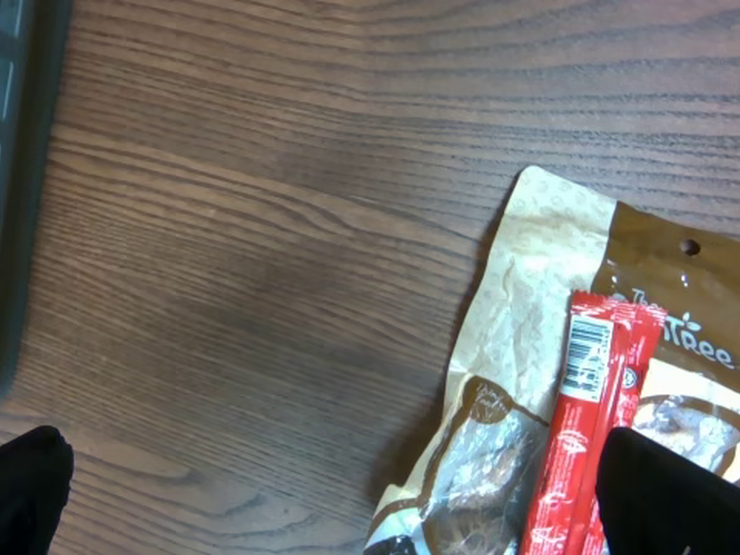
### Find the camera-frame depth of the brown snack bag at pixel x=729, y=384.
204 mm

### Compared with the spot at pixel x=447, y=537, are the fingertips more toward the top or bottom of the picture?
Top

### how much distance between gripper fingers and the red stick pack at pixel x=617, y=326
157 mm

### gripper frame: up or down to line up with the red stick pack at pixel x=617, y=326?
Down

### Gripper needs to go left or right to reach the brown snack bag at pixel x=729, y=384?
Right

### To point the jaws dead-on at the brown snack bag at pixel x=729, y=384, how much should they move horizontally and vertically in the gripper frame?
Right 167 mm, down 57 mm

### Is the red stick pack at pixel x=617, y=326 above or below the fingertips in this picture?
Above

